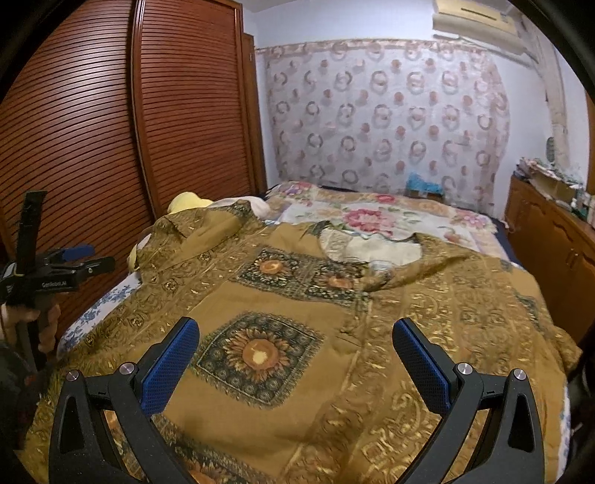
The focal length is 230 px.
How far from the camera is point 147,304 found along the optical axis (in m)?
0.27

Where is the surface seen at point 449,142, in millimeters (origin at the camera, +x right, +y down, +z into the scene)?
(1246, -927, 1428)

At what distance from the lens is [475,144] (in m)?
1.30

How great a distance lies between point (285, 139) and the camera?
80.96 inches

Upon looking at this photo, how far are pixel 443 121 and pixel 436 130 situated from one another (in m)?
0.11

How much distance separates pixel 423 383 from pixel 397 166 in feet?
6.67

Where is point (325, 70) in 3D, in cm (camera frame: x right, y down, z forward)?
(26.4, -161.5, 155.6)

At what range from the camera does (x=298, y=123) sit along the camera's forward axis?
1923 millimetres

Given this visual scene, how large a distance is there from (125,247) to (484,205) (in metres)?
2.41

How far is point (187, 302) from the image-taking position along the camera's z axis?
10.66 inches

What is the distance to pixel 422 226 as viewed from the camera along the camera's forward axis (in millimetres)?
1013

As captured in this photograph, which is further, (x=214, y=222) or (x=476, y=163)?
(x=476, y=163)

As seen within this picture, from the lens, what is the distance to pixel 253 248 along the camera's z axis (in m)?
0.37

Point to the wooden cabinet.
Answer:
(550, 238)

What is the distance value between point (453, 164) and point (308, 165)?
132.3 centimetres

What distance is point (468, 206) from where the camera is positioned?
5.081 feet

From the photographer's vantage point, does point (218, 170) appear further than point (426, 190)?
No
